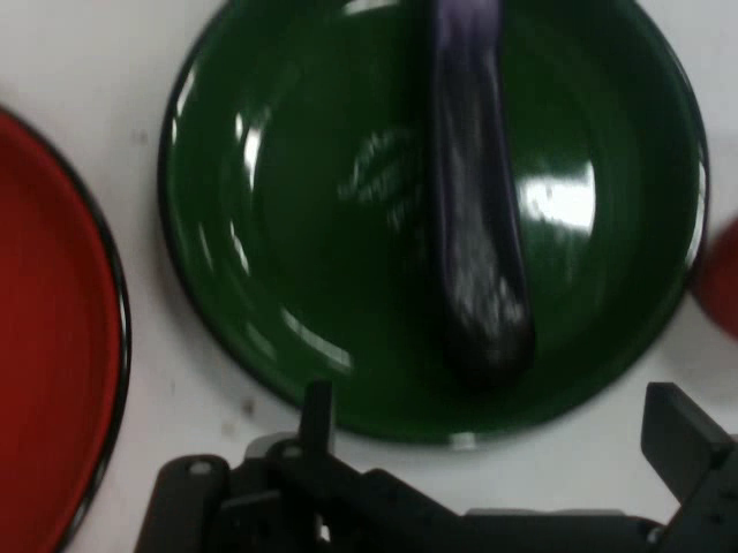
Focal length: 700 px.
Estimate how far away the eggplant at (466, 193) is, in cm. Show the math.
Real size ≈ 3.2 cm
Endpoints: (432, 196), (513, 189)
Size in pixels = √((513 − 432)² + (196 − 189)²) = 81 px
Distance from the camera = focal length × real size ÷ size in pixels = 700 × 3.2 ÷ 81 = 27.7 cm
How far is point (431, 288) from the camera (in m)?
0.283
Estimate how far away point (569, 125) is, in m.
0.312
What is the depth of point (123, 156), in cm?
31.5
